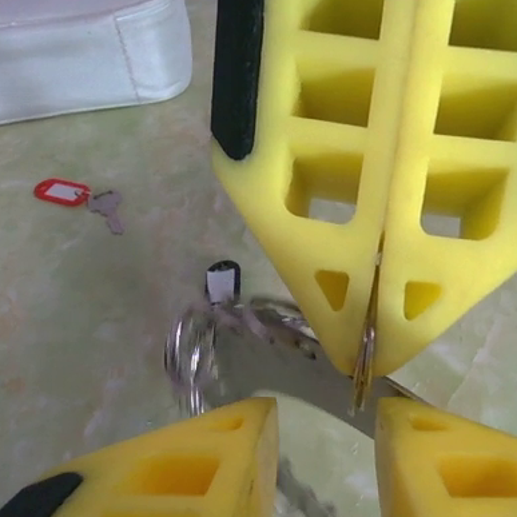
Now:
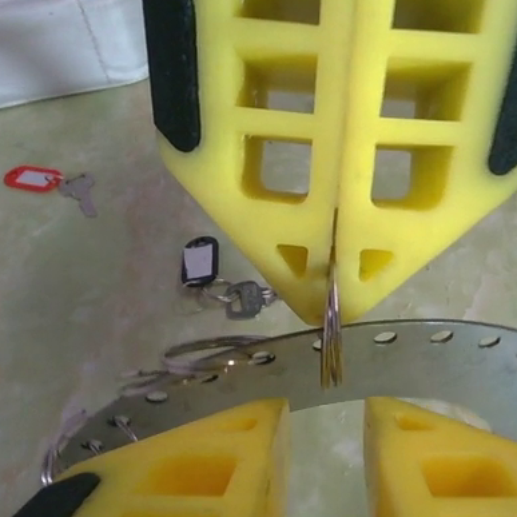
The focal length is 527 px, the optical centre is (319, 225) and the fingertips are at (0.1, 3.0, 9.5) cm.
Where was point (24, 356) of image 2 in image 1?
[50, 369]
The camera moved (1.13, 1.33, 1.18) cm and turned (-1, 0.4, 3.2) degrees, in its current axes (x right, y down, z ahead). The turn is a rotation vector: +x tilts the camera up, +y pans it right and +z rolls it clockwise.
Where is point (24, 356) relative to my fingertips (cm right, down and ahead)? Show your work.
Match in image 1: (50, 369)
Lens distortion: small
With the camera's turn undone = (50, 369) rotated by (1, -0.4, -3.2) degrees = (55, 374)
Parallax in x = 55 - 24 = 31 px
Pixels from centre = 55 - 319 = -264 px
Depth = (focal length * move right - pixels from centre * move ahead) / parallax = (527 * 1.13 - (-264) * 1.18) / 31 = (595.51 - (-311.52)) / 31 = 907.03 / 31 = 29.3 cm
Right of the camera: about -16.6 cm
Down from the camera: about 7.4 cm
Offset = (right, down, depth) - fingertips = (-16.6, 7.4, 29.3) - (0.1, 3.0, 9.5) = (-16.7, 4.4, 19.8) cm
Is that point where the fingertips would close? no
